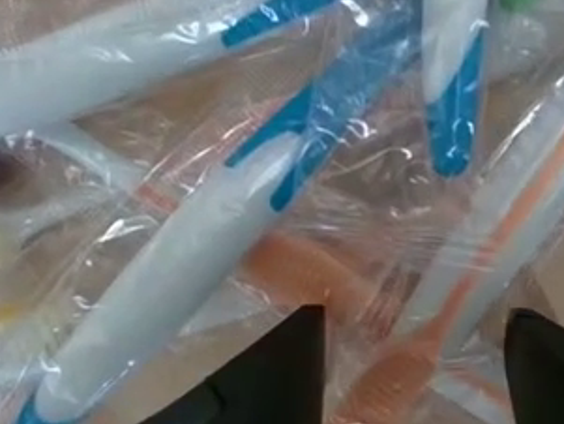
Depth comparison of the spot at (98, 334) and the spot at (223, 115): the farther is the spot at (223, 115).
Depth comparison of the spot at (446, 147) and the spot at (349, 287): the farther is the spot at (349, 287).
In this image, the depth of the spot at (512, 44) is roughly 107mm.
The distance from the camera to the spot at (512, 10) is 99mm.
The real-world distance between the spot at (223, 115) and the spot at (349, 287) is approximately 44mm.
